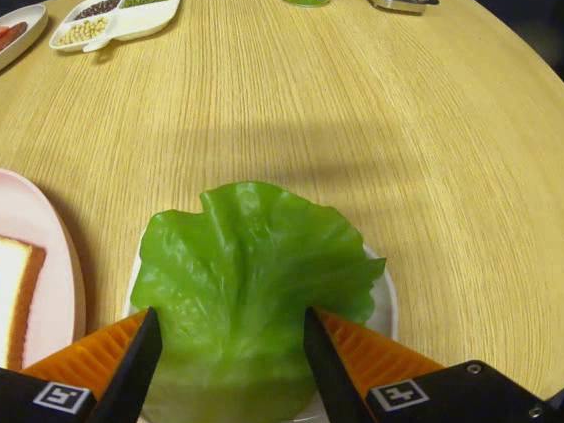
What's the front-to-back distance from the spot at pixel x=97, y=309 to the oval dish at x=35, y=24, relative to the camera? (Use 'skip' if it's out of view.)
Approximately 10.2 cm.

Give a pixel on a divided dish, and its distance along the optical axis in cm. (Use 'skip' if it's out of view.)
x=156, y=14, 27.8 cm

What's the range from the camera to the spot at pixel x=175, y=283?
Roughly 14.2 cm.

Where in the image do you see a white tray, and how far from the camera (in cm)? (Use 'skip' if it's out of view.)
x=382, y=308, 15.3 cm

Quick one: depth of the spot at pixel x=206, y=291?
Maybe 13.9 cm.

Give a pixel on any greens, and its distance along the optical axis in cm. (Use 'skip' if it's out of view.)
x=251, y=290, 14.0 cm

